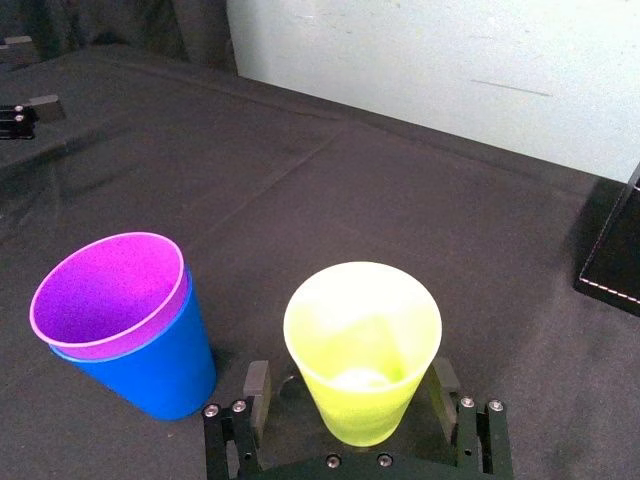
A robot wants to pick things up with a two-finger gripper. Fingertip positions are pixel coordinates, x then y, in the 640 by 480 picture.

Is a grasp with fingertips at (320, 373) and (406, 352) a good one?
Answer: No

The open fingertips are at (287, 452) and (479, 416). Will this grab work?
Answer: No

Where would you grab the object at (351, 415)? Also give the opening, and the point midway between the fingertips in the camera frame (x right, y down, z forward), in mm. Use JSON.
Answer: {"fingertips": [[270, 352], [455, 359]], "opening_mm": 84, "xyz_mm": [17, 50, 179]}

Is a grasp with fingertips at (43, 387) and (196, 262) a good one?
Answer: Yes

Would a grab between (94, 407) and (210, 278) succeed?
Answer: Yes

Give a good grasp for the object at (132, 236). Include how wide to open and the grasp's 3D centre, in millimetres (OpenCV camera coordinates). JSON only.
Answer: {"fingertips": [[43, 380], [213, 274]], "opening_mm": 86, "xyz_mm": [-90, 37, 188]}

